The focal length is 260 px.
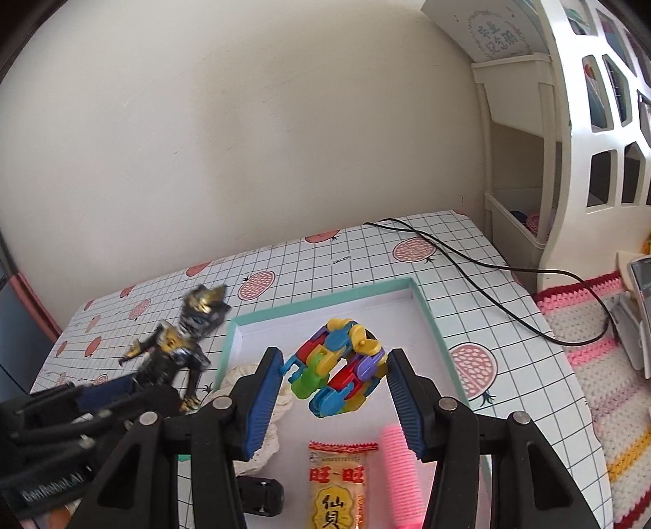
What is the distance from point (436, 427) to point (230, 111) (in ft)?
1.780

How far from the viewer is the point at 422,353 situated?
23.3cm

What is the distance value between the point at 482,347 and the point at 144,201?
725mm

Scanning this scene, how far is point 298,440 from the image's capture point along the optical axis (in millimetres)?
192

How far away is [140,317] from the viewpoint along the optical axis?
447 mm

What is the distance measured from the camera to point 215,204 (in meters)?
0.530

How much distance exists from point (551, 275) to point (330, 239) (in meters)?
0.361

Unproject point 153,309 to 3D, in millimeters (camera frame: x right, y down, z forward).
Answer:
(-366, 88, 457)

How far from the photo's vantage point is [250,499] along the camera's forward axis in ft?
0.427

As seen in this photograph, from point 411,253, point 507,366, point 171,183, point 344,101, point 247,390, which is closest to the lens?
point 247,390

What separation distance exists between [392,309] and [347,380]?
202 mm

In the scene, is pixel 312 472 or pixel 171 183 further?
pixel 171 183

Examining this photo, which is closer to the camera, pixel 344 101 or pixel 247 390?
pixel 247 390

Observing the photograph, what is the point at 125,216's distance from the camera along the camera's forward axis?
1.791ft

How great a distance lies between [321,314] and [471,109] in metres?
0.468

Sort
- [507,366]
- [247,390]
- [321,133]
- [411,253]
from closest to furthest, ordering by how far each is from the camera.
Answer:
[247,390]
[507,366]
[411,253]
[321,133]

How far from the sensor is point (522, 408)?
0.151 meters

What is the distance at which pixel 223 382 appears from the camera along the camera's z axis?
0.227 m

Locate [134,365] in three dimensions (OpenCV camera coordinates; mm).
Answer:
(-327, 162, 328)

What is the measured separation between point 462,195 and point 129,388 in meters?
0.592

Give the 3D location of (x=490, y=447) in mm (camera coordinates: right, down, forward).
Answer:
(54, 58, 55)

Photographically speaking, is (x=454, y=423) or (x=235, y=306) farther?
(x=235, y=306)

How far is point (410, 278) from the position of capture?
0.940 ft
